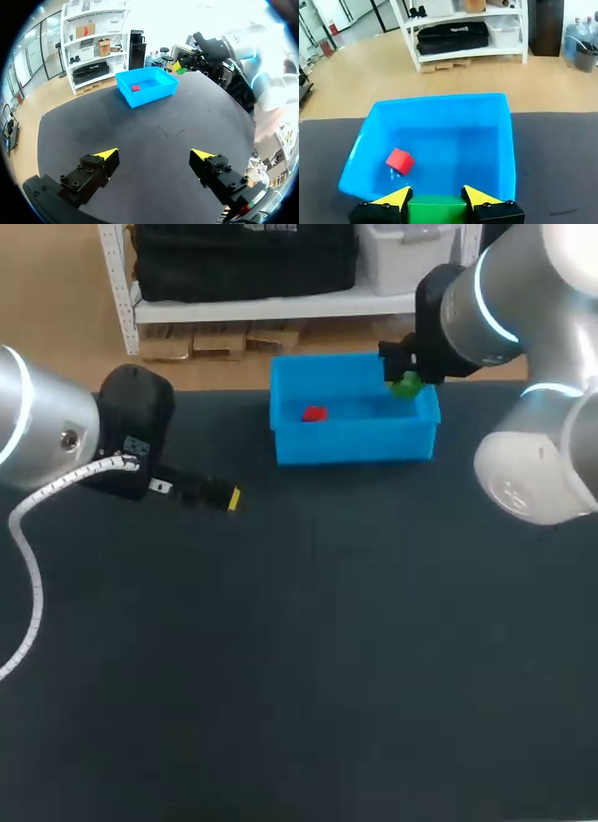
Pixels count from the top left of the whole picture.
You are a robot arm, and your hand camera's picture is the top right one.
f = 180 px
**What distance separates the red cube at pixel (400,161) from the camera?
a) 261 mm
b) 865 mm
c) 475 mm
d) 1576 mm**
a

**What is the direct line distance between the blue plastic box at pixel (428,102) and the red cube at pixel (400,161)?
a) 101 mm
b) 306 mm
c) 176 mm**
a

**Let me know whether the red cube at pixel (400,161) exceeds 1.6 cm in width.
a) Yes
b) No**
a

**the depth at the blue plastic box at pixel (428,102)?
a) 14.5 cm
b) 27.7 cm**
b

